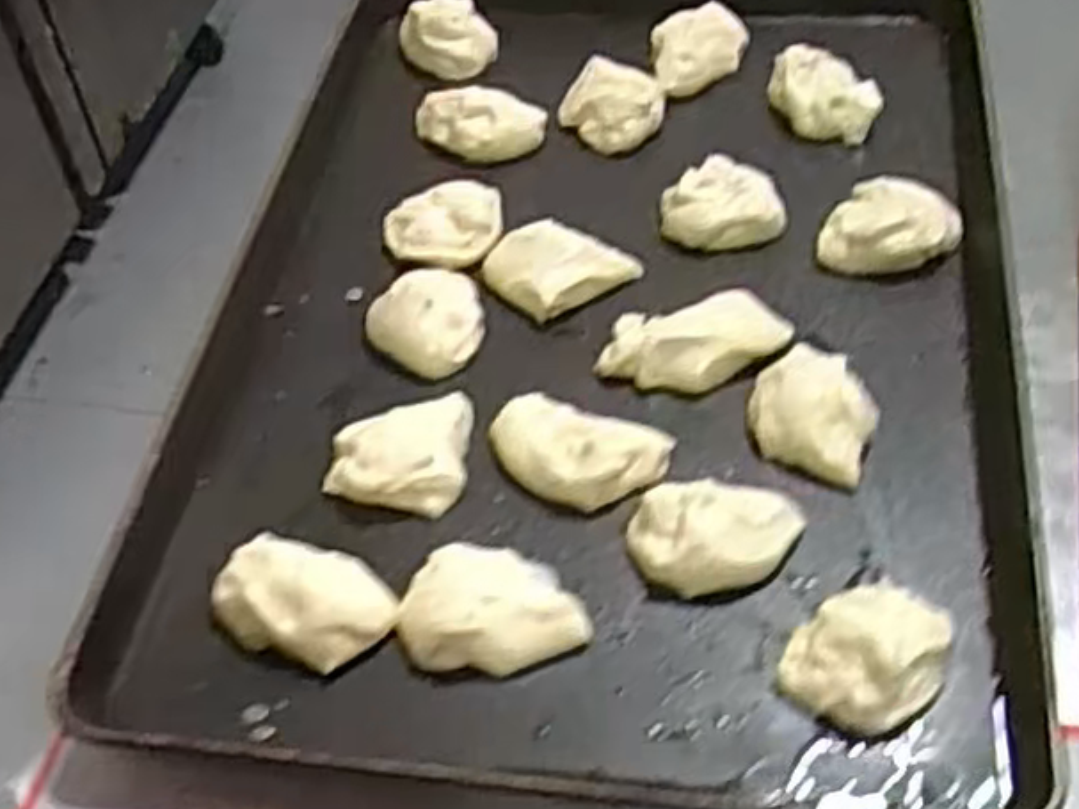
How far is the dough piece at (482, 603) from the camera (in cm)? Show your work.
Edge pixels: (396, 623), (592, 623)
Real size ≈ 8.6 cm
Size in pixels = 592 − 396 = 196 px
Focal length ≈ 1250 px
Distance = focal length × real size / size in pixels = 1250 × 8.6 / 196 = 54.8 cm
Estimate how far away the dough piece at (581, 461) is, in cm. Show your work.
Edge pixels: (488, 429), (659, 481)
Real size ≈ 8.5 cm
Size in pixels = √((659 − 488)² + (481 − 429)²) = 179 px
Distance = focal length × real size / size in pixels = 1250 × 8.5 / 179 = 59.4 cm
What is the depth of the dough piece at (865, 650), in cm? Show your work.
Edge pixels: (909, 589), (829, 725)
Real size ≈ 6.5 cm
Size in pixels = √((909 − 829)² + (725 − 589)²) = 158 px
Distance = focal length × real size / size in pixels = 1250 × 6.5 / 158 = 51.4 cm
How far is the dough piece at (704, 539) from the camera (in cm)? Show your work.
Edge pixels: (625, 545), (803, 532)
Real size ≈ 8.0 cm
Size in pixels = √((803 − 625)² + (545 − 532)²) = 178 px
Distance = focal length × real size / size in pixels = 1250 × 8.0 / 178 = 56.2 cm
